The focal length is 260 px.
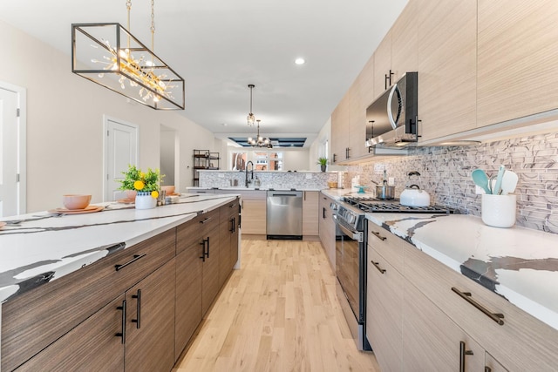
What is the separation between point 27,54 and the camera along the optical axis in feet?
9.19

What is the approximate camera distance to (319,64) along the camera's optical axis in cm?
335

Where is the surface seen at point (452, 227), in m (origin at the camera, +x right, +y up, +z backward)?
(0.78, -0.19, -1.17)

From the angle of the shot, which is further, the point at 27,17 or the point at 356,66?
the point at 356,66

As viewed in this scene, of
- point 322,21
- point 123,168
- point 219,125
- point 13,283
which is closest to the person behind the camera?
point 13,283

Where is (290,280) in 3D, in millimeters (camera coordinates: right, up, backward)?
(127, -1015, -2809)

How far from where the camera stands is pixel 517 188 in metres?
1.25

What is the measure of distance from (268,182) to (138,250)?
4.28 meters

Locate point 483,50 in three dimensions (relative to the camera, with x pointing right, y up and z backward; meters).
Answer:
(0.86, 0.57, -1.09)

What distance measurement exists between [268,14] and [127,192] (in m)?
2.01

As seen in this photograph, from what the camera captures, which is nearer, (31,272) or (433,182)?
(31,272)

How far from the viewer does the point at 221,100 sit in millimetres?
5051

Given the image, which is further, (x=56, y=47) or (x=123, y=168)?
(x=123, y=168)

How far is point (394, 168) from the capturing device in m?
2.82

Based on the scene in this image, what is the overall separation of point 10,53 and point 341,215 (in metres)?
3.64

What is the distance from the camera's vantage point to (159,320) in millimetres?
1218

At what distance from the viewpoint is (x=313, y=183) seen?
5.21 metres

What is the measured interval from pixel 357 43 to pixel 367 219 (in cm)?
210

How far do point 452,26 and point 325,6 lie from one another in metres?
1.26

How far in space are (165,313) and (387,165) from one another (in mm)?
2659

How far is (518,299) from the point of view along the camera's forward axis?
0.51 m

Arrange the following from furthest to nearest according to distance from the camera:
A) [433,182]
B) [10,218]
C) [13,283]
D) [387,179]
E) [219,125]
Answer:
1. [219,125]
2. [387,179]
3. [433,182]
4. [10,218]
5. [13,283]

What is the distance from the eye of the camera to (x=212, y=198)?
102 inches
